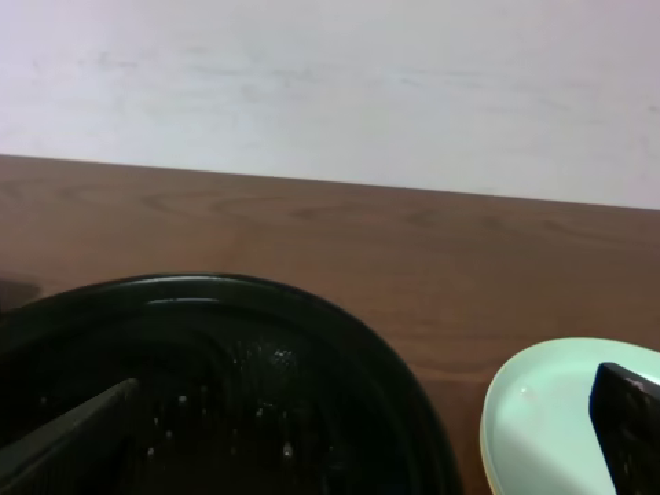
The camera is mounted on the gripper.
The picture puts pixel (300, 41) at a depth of 53.4 centimeters.
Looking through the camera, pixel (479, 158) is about 57.4 centimeters away.
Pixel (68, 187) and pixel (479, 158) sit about 53.4 centimeters from each other.
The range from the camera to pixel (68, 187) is 59.1 centimeters.
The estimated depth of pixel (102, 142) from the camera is 64.7 centimeters.
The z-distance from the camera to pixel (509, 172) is 57.8 centimeters.
